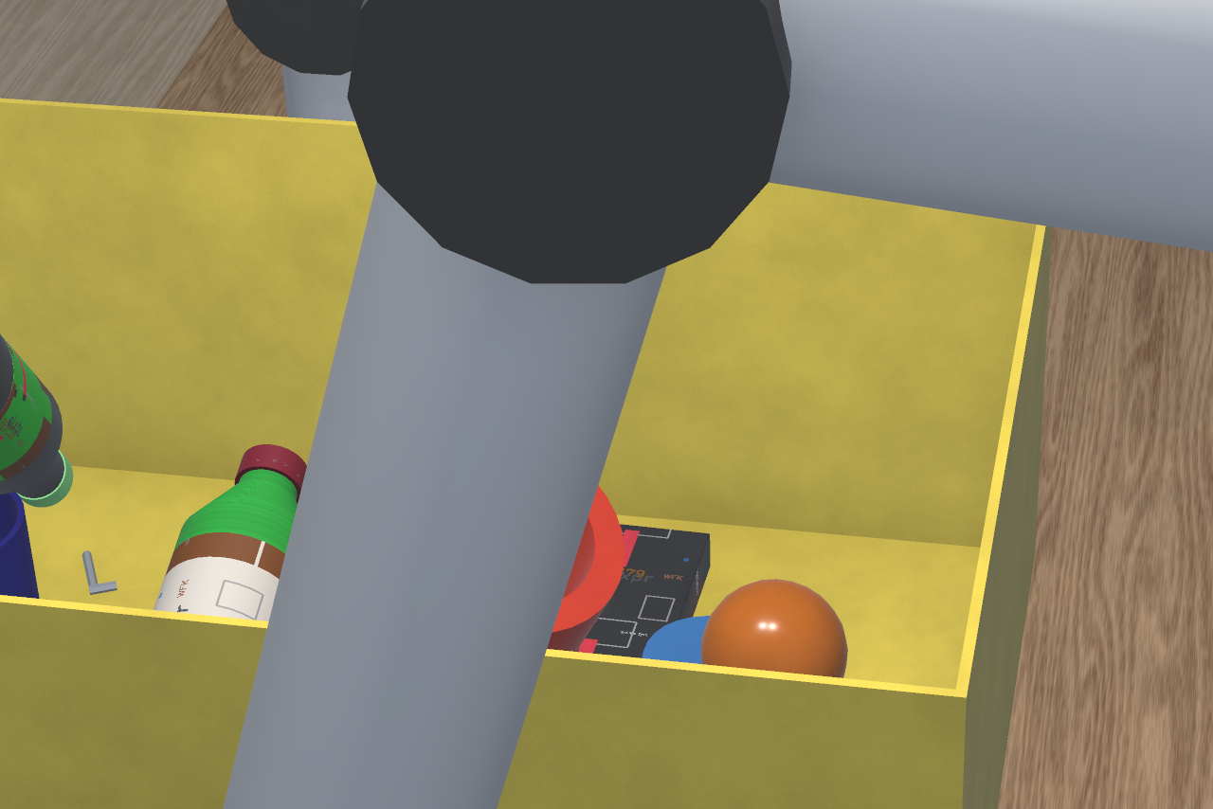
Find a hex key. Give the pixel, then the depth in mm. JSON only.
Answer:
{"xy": [93, 577], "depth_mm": 1519}

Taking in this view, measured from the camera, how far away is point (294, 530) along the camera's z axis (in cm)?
89.0

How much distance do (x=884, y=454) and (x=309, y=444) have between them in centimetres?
30.2

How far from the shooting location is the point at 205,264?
152.4 cm

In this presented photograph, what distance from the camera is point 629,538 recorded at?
4.927 feet

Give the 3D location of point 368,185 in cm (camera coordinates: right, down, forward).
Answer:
(-11.7, -10.8, 147.9)

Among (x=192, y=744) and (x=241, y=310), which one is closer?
(x=192, y=744)

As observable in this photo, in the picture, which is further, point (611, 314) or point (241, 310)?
point (241, 310)

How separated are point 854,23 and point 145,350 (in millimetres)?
862

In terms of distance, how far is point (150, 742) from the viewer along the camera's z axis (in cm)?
116.7

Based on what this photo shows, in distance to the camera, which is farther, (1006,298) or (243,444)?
(243,444)

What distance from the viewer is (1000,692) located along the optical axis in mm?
1299

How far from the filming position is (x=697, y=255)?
1462 millimetres

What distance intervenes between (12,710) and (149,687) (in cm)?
6.1

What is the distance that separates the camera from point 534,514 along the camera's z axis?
85.0 centimetres

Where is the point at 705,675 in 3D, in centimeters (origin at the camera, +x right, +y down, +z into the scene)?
(3.6, 9.8, 109.3)

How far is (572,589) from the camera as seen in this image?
129.6 centimetres

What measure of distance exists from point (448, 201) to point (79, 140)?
76.9 centimetres
